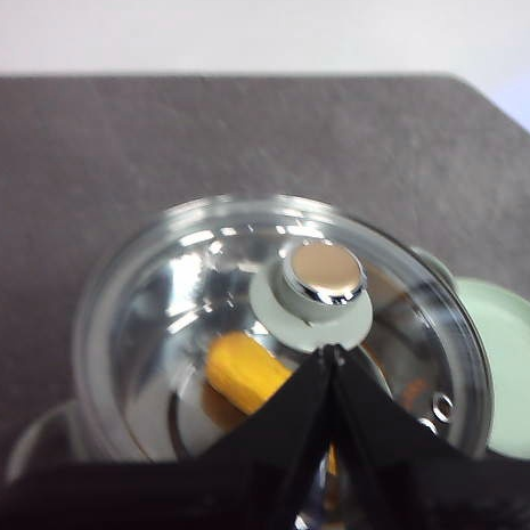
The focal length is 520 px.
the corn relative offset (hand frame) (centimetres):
left by 4.8, then down by 9.9, then forward by 14.8
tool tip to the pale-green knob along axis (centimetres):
13.1
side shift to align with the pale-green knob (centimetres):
left by 0.5
